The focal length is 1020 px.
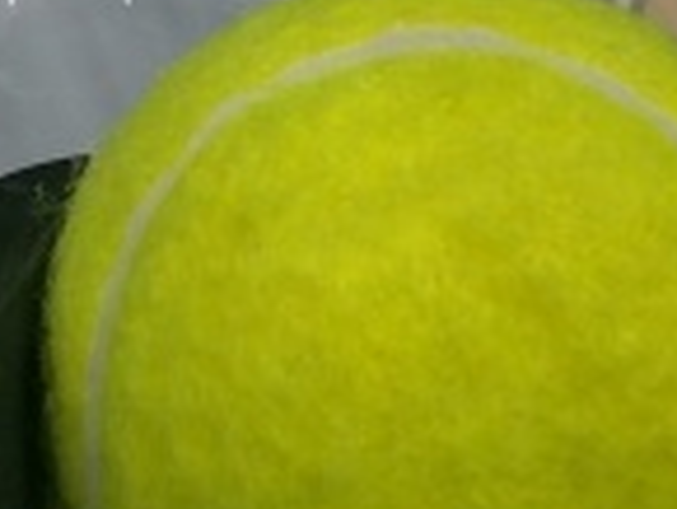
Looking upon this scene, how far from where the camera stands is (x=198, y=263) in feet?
0.22

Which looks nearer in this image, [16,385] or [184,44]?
[16,385]

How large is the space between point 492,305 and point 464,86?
15 millimetres

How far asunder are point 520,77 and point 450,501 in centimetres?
2.8

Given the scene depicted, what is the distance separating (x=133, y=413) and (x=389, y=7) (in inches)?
1.33

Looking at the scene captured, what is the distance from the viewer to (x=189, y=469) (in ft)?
0.22

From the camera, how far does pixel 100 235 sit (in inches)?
2.89

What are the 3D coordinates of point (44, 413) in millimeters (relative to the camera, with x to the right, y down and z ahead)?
(-22, 12, 79)

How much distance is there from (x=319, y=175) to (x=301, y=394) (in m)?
0.01

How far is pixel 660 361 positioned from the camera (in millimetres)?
63

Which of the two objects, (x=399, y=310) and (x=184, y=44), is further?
(x=184, y=44)

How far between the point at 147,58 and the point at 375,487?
0.35m

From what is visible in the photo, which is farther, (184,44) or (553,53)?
(184,44)

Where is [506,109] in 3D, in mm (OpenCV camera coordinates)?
(11, -10, 67)

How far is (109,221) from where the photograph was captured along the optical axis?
0.07 meters

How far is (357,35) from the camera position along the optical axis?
7.2 centimetres

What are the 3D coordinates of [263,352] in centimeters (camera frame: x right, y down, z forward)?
(-0.5, 0.6, 6.3)

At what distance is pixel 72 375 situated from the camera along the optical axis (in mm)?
74

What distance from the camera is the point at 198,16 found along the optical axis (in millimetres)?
403

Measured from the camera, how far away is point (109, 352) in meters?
0.07
